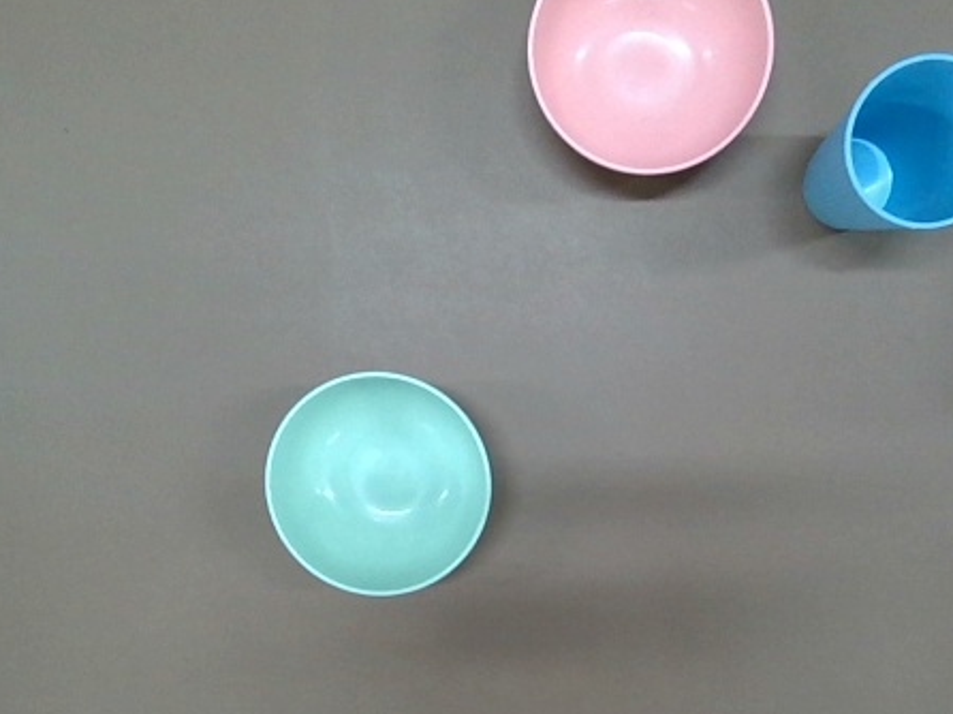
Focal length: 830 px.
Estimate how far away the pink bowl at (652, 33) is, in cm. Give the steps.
Actual size ≈ 13.6 cm
Edges: (528, 58), (772, 58)
Size in pixels = 772 - 528 = 244 px
Distance = focal length · actual size / size in pixels = 830 · 13.6 / 244 = 46.3 cm
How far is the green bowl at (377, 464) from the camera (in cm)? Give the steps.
Actual size ≈ 13.6 cm
Edges: (266, 484), (490, 484)
Size in pixels = 490 - 266 = 224 px
Distance = focal length · actual size / size in pixels = 830 · 13.6 / 224 = 50.4 cm
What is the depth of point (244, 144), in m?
0.517
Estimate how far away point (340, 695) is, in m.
0.567
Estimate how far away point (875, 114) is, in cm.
46.8
